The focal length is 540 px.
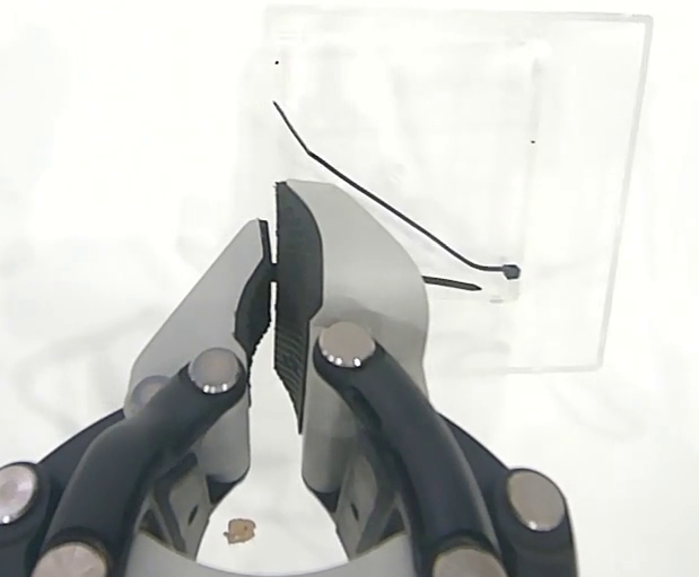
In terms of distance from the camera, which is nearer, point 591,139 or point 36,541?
point 36,541

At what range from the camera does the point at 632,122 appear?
18.2 cm

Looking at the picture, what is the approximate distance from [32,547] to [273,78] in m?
0.139

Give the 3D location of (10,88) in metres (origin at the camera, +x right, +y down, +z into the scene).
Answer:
(-0.111, -0.062, 0.159)

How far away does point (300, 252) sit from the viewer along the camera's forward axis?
105 millimetres

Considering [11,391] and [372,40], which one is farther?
[11,391]

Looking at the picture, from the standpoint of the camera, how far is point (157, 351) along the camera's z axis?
93mm

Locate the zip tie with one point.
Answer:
(382, 202)

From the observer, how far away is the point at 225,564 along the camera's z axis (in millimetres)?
233

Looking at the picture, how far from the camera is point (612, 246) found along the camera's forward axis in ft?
0.647

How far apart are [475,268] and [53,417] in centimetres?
16.2

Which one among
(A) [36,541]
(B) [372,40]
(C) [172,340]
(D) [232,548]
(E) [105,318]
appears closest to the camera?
(A) [36,541]

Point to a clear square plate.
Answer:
[601, 159]

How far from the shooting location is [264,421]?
0.213 meters

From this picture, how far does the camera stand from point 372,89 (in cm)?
17.1

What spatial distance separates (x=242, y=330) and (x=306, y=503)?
14.6 centimetres

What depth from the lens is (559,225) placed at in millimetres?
193

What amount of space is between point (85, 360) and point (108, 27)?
0.117 m

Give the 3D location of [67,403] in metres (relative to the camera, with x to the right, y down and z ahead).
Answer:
(-0.106, 0.045, 0.202)
